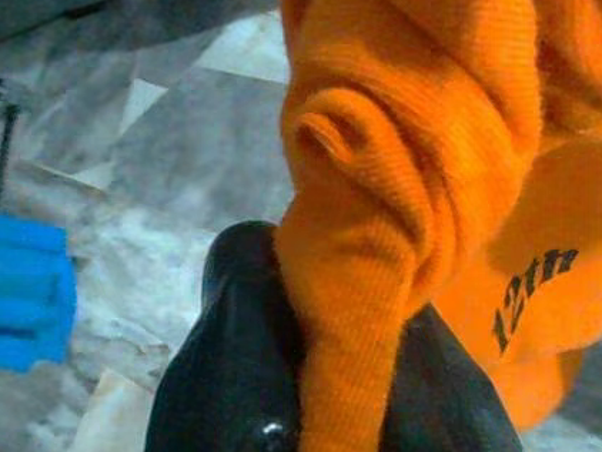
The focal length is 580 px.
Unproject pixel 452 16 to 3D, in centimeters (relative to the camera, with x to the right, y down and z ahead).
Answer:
(1.6, -2.2, 6.2)

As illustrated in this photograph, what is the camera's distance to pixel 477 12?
6.1 cm

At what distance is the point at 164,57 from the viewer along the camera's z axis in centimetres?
115.7

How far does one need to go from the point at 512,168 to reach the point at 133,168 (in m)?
1.100

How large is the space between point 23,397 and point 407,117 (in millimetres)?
1181

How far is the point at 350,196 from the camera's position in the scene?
0.199 feet

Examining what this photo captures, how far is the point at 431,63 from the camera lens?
2.47 inches

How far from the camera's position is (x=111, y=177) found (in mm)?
1115

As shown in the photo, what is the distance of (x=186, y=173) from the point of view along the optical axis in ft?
3.468

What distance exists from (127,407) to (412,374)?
1.013 metres

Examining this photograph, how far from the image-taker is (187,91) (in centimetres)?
111.0

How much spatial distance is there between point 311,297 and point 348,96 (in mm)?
22

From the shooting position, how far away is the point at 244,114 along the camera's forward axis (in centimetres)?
104.9

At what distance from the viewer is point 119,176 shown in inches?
43.72

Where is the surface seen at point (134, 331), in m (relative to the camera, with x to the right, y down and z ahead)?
(-0.297, 0.189, 1.010)

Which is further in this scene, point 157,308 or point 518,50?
point 157,308

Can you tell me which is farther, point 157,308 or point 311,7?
point 157,308

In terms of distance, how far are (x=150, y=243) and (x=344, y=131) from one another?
3.359 ft

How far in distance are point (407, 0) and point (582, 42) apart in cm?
2.3

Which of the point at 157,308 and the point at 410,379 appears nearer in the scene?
the point at 410,379

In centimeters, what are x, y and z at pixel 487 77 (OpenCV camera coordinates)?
(2.0, -1.6, 6.3)
